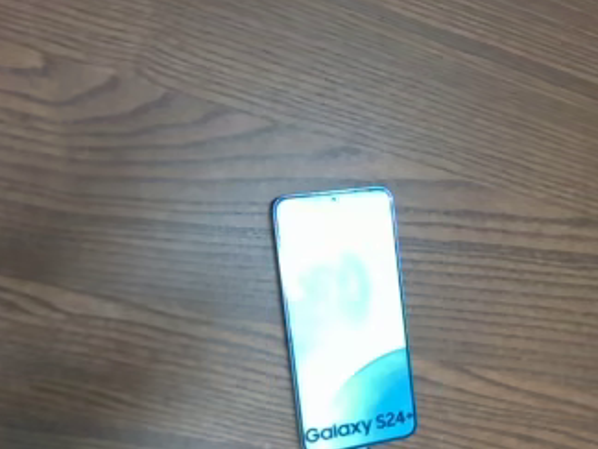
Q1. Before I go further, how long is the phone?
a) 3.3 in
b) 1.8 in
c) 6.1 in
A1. c

